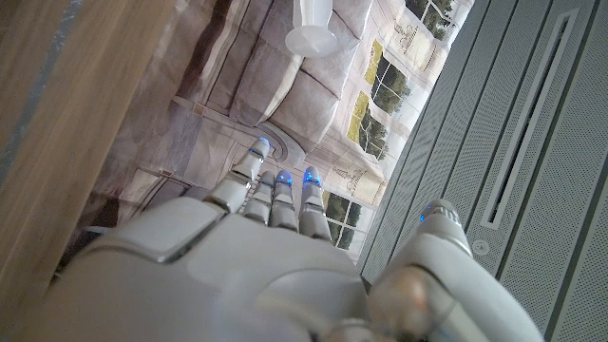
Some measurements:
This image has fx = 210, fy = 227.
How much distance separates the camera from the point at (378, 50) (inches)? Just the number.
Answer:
28.7
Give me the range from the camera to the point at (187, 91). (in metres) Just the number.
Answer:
0.504
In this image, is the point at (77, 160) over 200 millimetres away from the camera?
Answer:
yes
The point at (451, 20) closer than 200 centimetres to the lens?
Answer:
yes
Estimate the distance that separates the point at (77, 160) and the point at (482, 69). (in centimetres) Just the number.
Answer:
205.7
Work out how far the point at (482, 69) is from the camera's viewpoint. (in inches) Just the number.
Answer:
57.7
